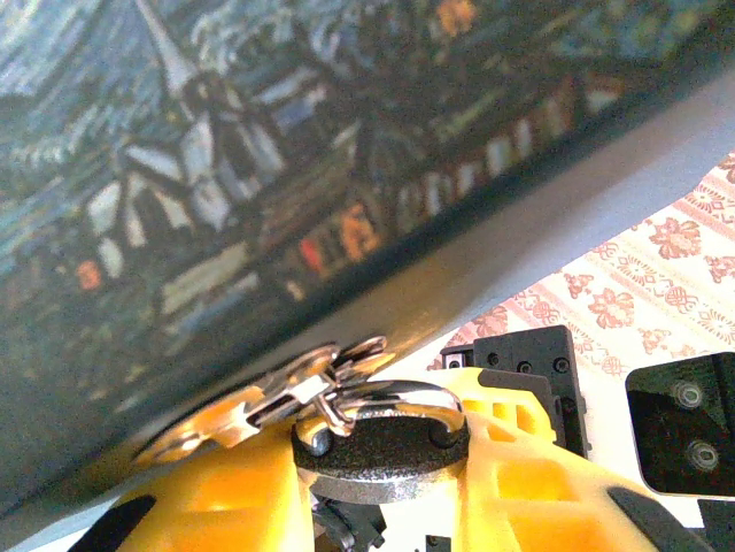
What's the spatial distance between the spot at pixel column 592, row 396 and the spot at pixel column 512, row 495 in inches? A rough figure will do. 29
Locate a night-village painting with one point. column 287, row 150
